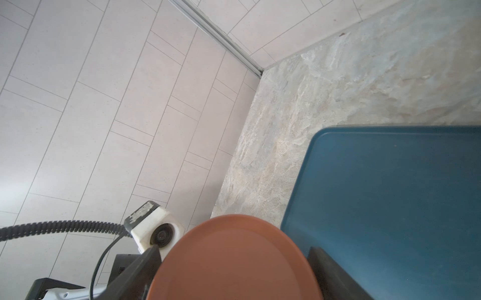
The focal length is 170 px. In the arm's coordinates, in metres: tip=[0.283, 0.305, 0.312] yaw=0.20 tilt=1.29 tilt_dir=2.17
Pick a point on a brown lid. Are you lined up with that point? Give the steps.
Brown lid: pixel (234, 258)
Spot straight below the gripper: (233, 255)
Gap right in the image ≈ 0.015 m
Gap up in the image ≈ -0.004 m
Image right, in the arm's axes = (cos(yaw), sin(yaw)) = (cos(0.20), sin(0.20)) = (0.980, 0.199)
Image up, in the arm's axes = (-sin(yaw), cos(yaw)) = (-0.199, 0.980)
Move = gap right × image right + gap up × image up = 0.015 × (0.980, 0.199) + (-0.004) × (-0.199, 0.980) = (0.015, -0.001) m
Target = tip + move = (0.283, 0.305) + (0.015, -0.001) = (0.298, 0.304) m
Length of the move = √(0.015² + (-0.001)²) = 0.015 m
Lined up (within 0.02 m)? 0.015 < 0.02, so yes
